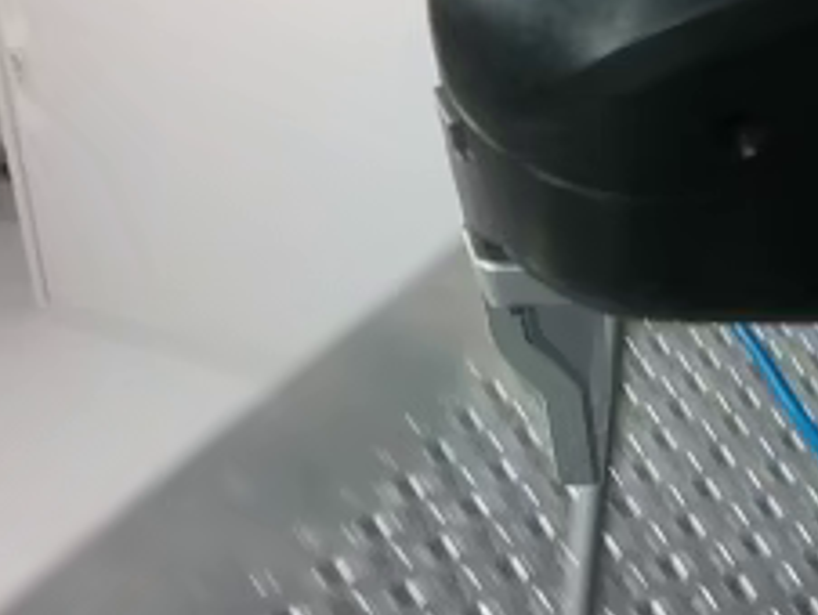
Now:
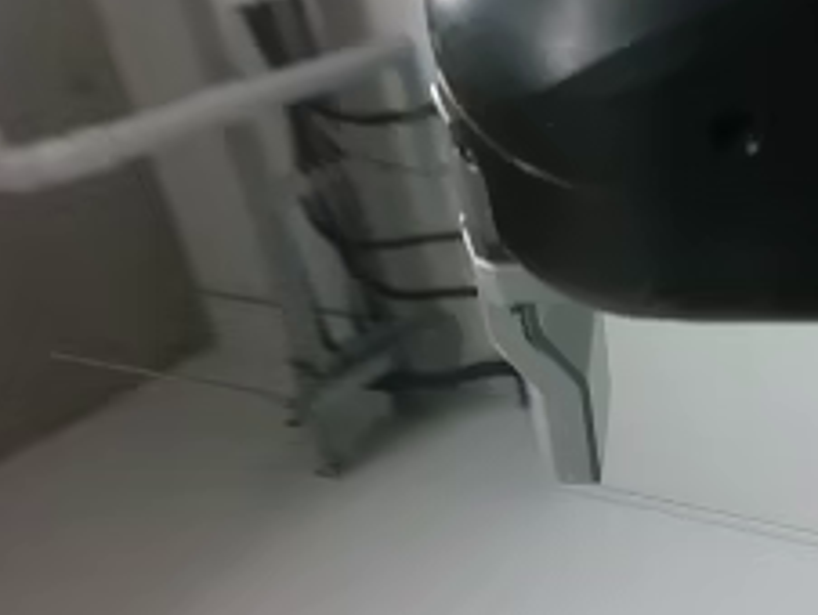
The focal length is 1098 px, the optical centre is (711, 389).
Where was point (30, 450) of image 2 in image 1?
out of view
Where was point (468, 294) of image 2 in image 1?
out of view
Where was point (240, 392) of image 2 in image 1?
out of view
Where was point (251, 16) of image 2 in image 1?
out of view
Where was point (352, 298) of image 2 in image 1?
out of view
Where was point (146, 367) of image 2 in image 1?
out of view
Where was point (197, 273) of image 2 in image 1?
out of view
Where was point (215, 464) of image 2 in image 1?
out of view
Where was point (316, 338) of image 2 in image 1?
out of view
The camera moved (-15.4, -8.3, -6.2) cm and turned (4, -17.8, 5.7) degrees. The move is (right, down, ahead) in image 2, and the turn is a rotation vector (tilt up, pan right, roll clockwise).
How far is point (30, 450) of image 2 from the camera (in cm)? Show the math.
In image 1: out of view, so can't triangulate
Estimated depth ≈ 216.1 cm
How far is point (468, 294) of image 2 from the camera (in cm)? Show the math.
In image 1: out of view, so can't triangulate
Estimated depth ≈ 201.7 cm
